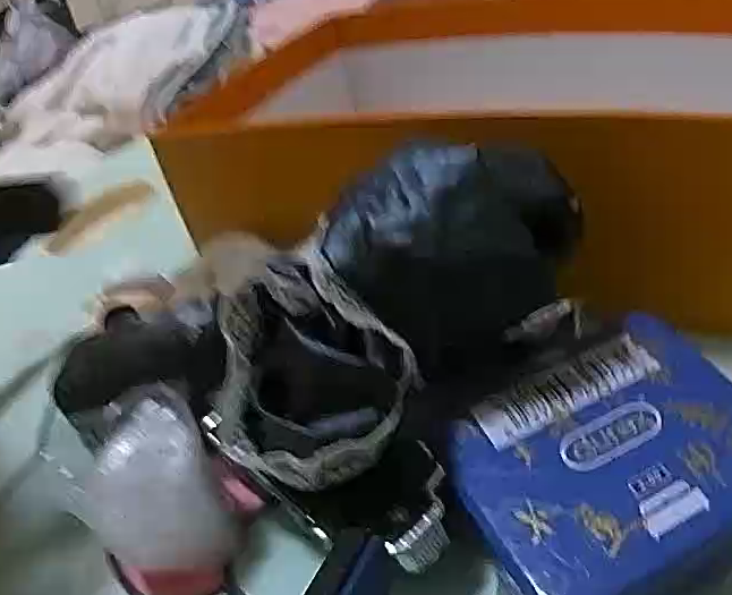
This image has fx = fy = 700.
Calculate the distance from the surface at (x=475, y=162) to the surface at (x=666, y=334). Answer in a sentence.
From the surface at (x=475, y=162) to the surface at (x=666, y=334) it is 6.1 centimetres.

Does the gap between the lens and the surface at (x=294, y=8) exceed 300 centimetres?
nope

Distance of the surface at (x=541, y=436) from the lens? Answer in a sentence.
Looking through the camera, the surface at (x=541, y=436) is about 14.1 centimetres away.

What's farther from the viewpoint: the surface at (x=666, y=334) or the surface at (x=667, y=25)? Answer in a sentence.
Depth comparison of the surface at (x=666, y=334) and the surface at (x=667, y=25): the farther is the surface at (x=667, y=25).

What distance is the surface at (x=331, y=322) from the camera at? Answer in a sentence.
From the look of it, the surface at (x=331, y=322) is 15.0 centimetres from the camera.

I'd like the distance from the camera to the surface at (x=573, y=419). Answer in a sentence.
The scene depth at the surface at (x=573, y=419) is 14.2 centimetres.

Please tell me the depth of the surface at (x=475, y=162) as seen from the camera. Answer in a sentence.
From the look of it, the surface at (x=475, y=162) is 14.7 centimetres from the camera.

